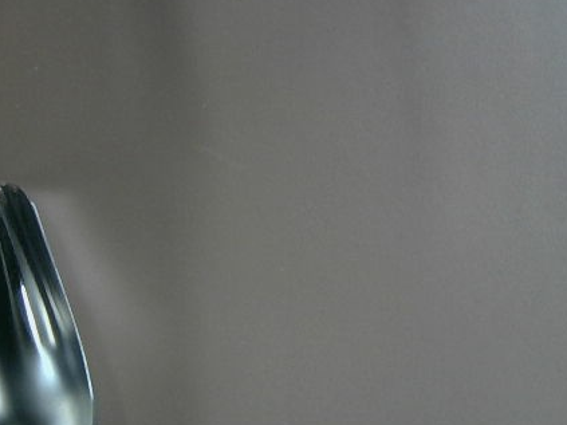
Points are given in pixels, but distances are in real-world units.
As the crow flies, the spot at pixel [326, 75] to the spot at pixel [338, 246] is 8.0 centimeters.
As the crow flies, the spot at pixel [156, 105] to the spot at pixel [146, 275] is 8.0 centimeters.
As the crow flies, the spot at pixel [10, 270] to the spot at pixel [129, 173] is 6.6 centimeters.
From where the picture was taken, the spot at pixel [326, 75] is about 28.5 centimeters away.
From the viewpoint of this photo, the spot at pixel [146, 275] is 29.5 centimeters away.
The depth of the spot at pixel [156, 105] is 28.7 centimeters.
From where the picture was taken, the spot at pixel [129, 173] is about 29.0 centimeters away.
